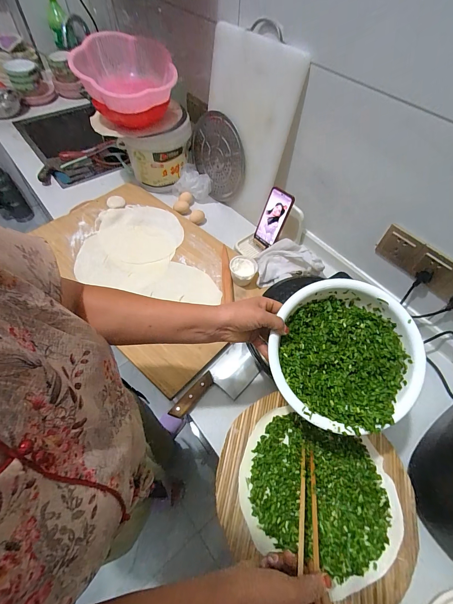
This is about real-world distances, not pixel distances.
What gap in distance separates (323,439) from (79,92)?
178.9 cm

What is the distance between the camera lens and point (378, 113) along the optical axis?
623 mm

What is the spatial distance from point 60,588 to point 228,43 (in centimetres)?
107.8

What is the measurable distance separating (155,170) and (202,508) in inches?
52.60

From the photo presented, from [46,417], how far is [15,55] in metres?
1.921

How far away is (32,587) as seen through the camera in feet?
0.641

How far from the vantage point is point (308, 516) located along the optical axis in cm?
43.5

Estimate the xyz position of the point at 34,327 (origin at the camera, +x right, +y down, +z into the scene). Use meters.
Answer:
(-0.176, 0.023, 0.258)

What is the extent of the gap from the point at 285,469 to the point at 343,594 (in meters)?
0.162

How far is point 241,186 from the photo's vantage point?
953mm

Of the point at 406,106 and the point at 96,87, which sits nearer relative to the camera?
the point at 406,106

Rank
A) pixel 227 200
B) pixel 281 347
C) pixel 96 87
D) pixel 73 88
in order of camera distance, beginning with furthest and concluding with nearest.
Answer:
pixel 73 88, pixel 227 200, pixel 96 87, pixel 281 347

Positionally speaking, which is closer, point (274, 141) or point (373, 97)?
point (373, 97)

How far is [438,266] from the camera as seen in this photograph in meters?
0.634

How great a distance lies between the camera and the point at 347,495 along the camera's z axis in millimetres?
448

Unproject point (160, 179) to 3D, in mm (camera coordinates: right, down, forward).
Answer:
(-234, -434, 995)

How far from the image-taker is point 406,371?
1.380ft

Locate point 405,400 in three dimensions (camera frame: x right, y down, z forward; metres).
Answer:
(0.257, 0.141, 0.403)

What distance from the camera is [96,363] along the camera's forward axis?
0.324 meters

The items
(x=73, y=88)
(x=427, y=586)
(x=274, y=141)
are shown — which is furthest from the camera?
(x=73, y=88)

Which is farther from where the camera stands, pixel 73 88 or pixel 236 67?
pixel 73 88

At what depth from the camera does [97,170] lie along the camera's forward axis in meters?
1.205

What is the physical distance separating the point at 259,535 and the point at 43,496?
1.096 feet
